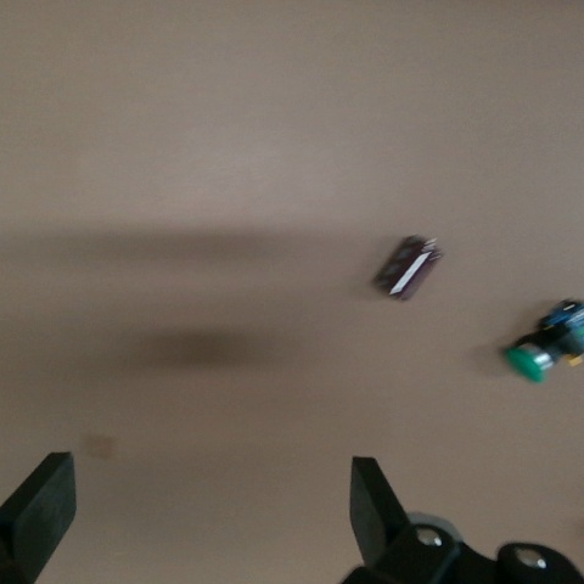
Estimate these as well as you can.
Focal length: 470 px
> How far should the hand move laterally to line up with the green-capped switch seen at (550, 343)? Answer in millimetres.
280 to the right
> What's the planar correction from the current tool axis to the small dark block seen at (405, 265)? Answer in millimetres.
145 to the right / 56 up
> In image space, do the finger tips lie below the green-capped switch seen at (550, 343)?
yes
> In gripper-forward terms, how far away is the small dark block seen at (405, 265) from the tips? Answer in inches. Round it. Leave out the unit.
9
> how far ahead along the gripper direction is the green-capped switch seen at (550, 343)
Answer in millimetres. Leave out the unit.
245
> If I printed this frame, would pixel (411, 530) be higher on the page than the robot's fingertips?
no
